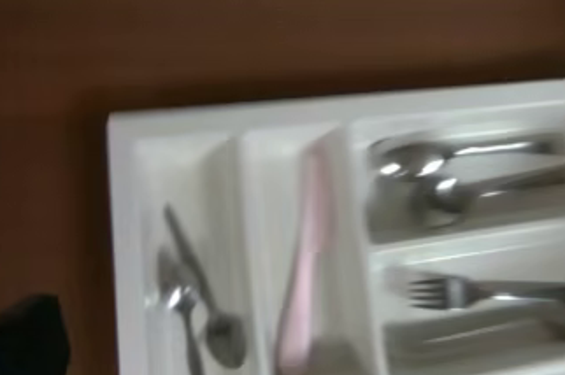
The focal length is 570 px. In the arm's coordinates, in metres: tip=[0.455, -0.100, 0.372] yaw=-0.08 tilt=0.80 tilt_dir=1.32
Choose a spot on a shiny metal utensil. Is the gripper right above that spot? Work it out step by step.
Shiny metal utensil: pixel (227, 347)
Spot straight below the gripper: (251, 315)
Gap right in the image ≈ -0.017 m
Gap up in the image ≈ -0.023 m
Image right, in the arm's axes = (cos(yaw), sin(yaw)) = (cos(-0.08), sin(-0.08)) = (0.997, -0.080)
Image up, in the arm's axes = (-sin(yaw), cos(yaw)) = (0.080, 0.997)
Move = gap right × image right + gap up × image up = -0.017 × (0.997, -0.080) + (-0.023) × (0.080, 0.997) = (-0.019, -0.022) m
Target = tip + move = (0.455, -0.100) + (-0.019, -0.022) = (0.436, -0.122) m
Distance to move = √((-0.019)² + (-0.022)²) = 0.029 m
Lined up (within 0.02 m)? 0.029 ≥ 0.02, so no
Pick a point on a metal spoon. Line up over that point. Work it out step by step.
Metal spoon: pixel (411, 162)
Spot straight below the gripper: (251, 315)
Gap right in the image ≈ 0.132 m
Gap up in the image ≈ 0.130 m
Image right, in the arm's axes = (cos(yaw), sin(yaw)) = (cos(-0.08), sin(-0.08)) = (0.997, -0.080)
Image up, in the arm's axes = (-sin(yaw), cos(yaw)) = (0.080, 0.997)
Move = gap right × image right + gap up × image up = 0.132 × (0.997, -0.080) + 0.130 × (0.080, 0.997) = (0.142, 0.119) m
Target = tip + move = (0.455, -0.100) + (0.142, 0.119) = (0.597, 0.019) m
Distance to move = √(0.142² + 0.119²) = 0.185 m
Lined up already (within 0.02 m)? 0.185 ≥ 0.02, so no
